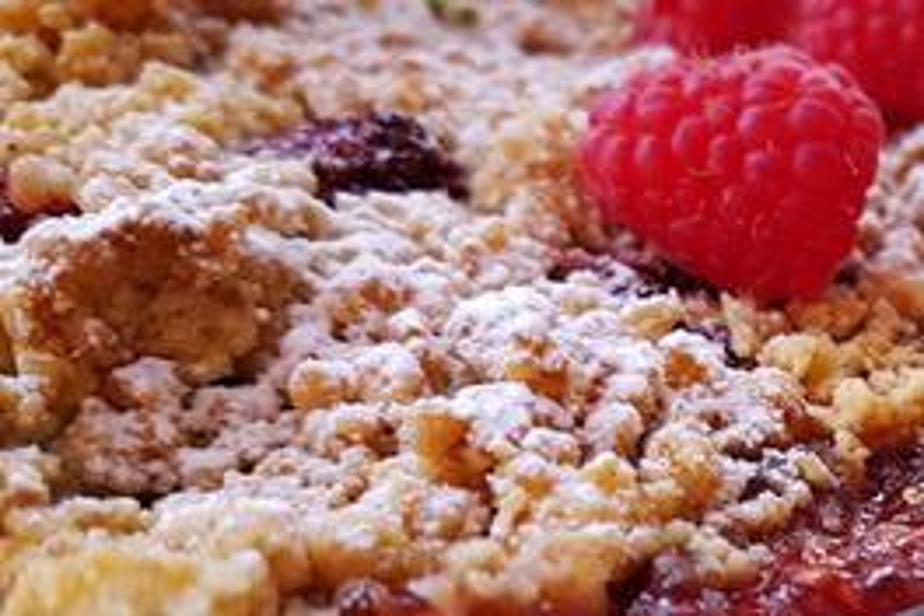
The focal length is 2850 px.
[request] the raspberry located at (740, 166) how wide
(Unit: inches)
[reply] 0.8 in, roughly.
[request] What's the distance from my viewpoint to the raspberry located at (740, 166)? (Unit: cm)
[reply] The depth is 21.2 cm.
